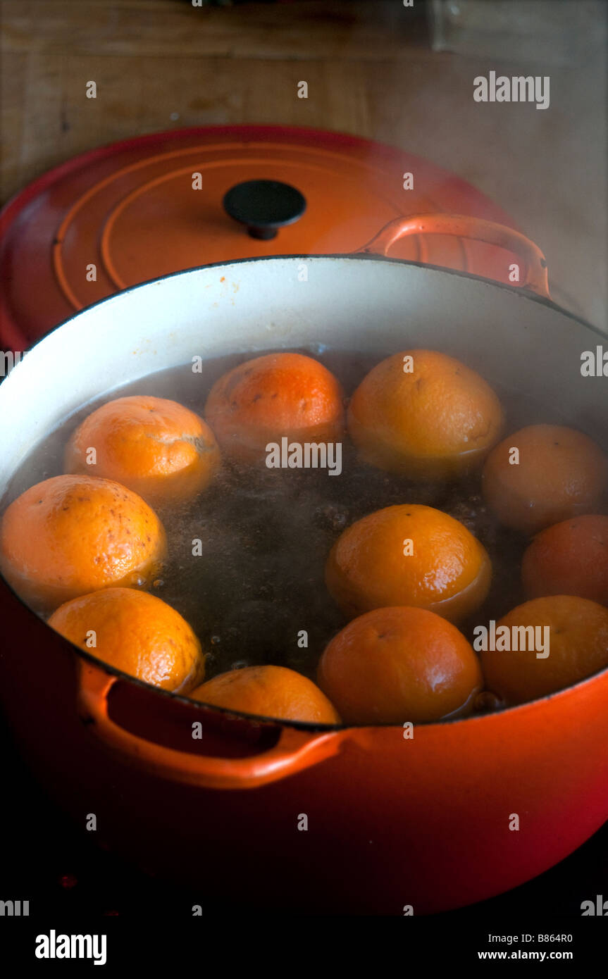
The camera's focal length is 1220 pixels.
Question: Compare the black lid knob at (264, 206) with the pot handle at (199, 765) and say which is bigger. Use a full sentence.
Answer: In the comparison of the black lid knob at (264, 206) and the pot handle at (199, 765), the larger is the pot handle.

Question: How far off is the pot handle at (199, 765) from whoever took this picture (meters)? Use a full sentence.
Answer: The pot handle at (199, 765) has a depth from the camera of 0.463 metres.

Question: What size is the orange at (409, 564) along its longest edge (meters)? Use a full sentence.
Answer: The span of the orange at (409, 564) along its longest direction is 0.079 metres.

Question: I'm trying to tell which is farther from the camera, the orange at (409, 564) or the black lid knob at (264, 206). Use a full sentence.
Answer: Ranking the orange at (409, 564) and the black lid knob at (264, 206) by depth, the farther comes out as the black lid knob.

